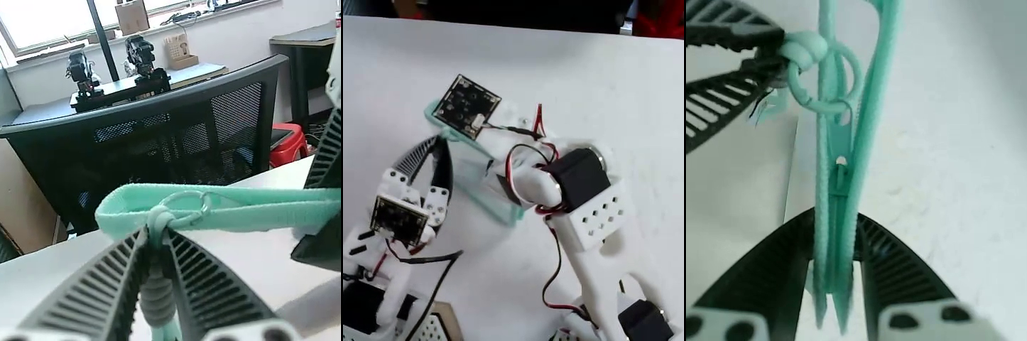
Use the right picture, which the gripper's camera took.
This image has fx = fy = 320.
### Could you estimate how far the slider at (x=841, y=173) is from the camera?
5.1 in

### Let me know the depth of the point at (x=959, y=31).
13.8 in

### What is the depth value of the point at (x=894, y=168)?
12.9 in

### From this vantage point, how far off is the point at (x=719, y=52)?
11.0 in

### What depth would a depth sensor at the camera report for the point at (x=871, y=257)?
4.3 in

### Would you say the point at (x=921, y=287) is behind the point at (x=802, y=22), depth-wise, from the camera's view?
No

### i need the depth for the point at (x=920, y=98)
13.2 in

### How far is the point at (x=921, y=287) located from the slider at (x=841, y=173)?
2.2 in

